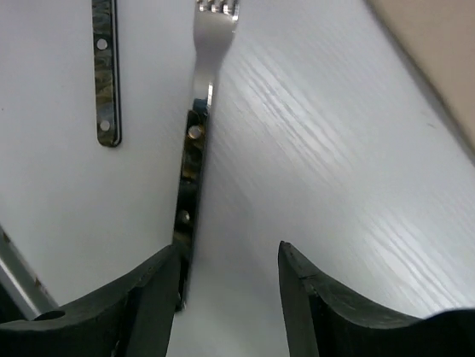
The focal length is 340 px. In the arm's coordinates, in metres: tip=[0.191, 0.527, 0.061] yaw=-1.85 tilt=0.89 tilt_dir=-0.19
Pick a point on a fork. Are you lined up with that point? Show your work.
Fork: pixel (217, 16)
Where the gripper would land if it went straight down: (239, 242)
Offset right in the picture ≈ -0.009 m
Offset up in the picture ≈ 0.122 m
Picture right, in the arm's axes = (cos(yaw), sin(yaw)) = (cos(-1.85), sin(-1.85)) = (-0.276, -0.961)
Picture up, in the arm's axes = (-sin(yaw), cos(yaw)) = (0.961, -0.276)
Move = offset right · picture right + offset up · picture up = -0.009 · (-0.276, -0.961) + 0.122 · (0.961, -0.276) = (0.120, -0.025) m
Target = tip + move = (0.191, 0.527) + (0.120, -0.025) = (0.311, 0.502) m
Length of the move = √(0.120² + (-0.025)²) = 0.123 m
Lined up (within 0.02 m)? 0.123 ≥ 0.02, so no
